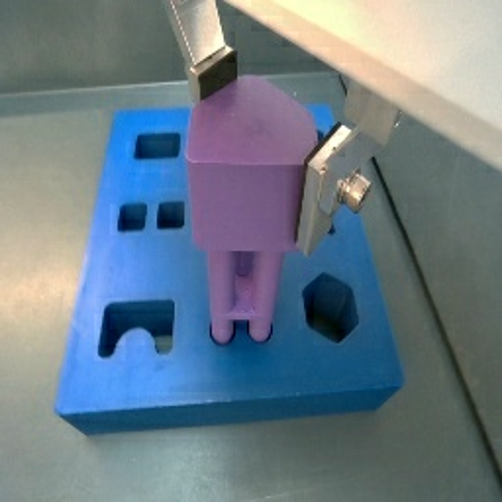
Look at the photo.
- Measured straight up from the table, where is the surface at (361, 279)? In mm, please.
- about 49mm
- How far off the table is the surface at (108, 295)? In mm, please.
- about 50mm
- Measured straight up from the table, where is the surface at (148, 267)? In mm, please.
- about 50mm
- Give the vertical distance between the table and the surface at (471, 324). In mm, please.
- about 22mm
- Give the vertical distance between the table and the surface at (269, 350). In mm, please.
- about 49mm
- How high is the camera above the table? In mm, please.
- about 251mm
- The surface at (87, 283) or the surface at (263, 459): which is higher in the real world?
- the surface at (87, 283)
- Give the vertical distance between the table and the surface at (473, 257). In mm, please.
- about 42mm
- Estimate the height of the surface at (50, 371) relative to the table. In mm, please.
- about 0mm
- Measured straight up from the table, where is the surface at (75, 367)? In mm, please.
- about 50mm
